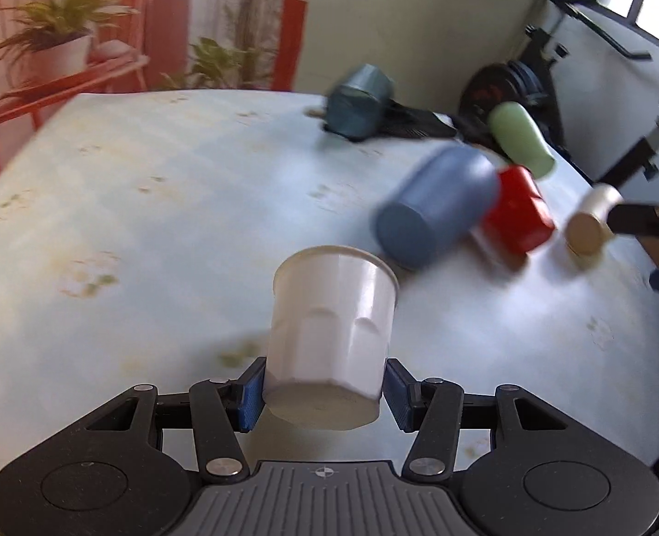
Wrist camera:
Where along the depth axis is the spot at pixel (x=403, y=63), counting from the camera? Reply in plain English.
The distance from the camera to the spot at pixel (x=403, y=63) is 123.3 cm.
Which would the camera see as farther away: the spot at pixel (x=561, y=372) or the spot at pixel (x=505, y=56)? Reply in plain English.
Between the spot at pixel (x=505, y=56) and the spot at pixel (x=561, y=372), the one that lies farther from the camera is the spot at pixel (x=505, y=56).
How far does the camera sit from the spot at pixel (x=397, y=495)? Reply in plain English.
The spot at pixel (x=397, y=495) lies at roughly 5.1 cm from the camera.
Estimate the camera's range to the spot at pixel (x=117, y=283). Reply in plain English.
Relative to the camera, the spot at pixel (x=117, y=283) sits at a depth of 18.9 cm.
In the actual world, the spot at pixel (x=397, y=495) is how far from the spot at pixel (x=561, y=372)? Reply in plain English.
The distance separating the spot at pixel (x=397, y=495) and the spot at pixel (x=561, y=372) is roughly 22.9 cm.
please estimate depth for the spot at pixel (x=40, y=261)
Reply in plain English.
The camera depth at the spot at pixel (x=40, y=261) is 18.3 cm.
